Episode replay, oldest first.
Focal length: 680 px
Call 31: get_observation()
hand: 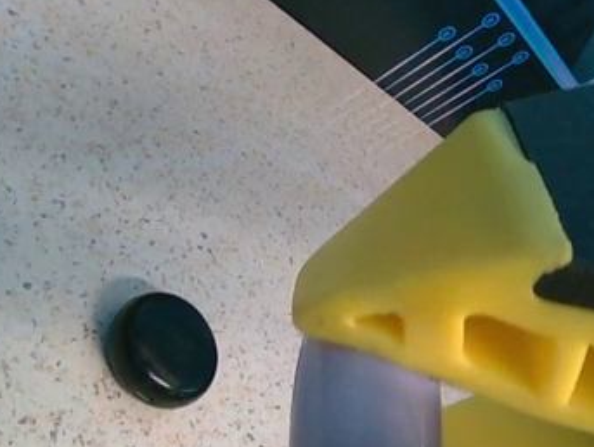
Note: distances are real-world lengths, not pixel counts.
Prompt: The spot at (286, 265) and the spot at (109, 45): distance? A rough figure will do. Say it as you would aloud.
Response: fifteen centimetres

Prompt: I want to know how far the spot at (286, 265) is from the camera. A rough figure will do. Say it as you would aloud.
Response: forty centimetres

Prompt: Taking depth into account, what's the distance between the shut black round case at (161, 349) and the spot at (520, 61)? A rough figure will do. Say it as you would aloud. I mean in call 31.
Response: fifty-five centimetres

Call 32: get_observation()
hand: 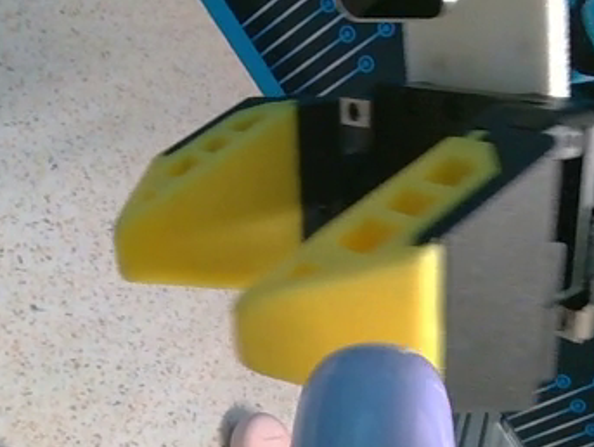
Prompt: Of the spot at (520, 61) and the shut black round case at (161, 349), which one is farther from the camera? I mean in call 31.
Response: the spot at (520, 61)

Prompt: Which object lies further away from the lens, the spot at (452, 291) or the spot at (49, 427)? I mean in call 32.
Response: the spot at (49, 427)

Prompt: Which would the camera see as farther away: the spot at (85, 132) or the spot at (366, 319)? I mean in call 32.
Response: the spot at (85, 132)

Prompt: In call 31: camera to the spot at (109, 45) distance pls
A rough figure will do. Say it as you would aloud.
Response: thirty-seven centimetres

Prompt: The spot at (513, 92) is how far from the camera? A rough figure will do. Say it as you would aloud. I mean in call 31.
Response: seventy-three centimetres

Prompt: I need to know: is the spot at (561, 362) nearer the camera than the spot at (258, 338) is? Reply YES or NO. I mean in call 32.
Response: NO

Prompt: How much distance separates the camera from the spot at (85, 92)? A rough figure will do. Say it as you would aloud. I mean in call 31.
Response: thirty-four centimetres

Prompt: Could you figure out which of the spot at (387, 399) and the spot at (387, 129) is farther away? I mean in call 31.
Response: the spot at (387, 129)

